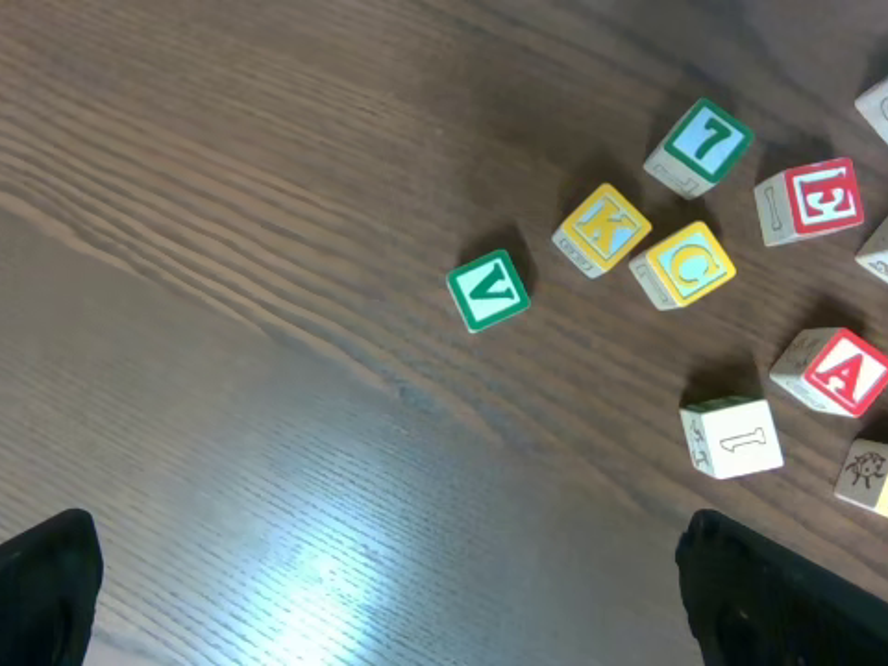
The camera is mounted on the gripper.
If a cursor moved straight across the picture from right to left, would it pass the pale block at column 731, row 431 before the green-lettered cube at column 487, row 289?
Yes.

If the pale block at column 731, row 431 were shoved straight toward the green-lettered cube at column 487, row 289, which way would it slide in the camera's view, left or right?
Left.

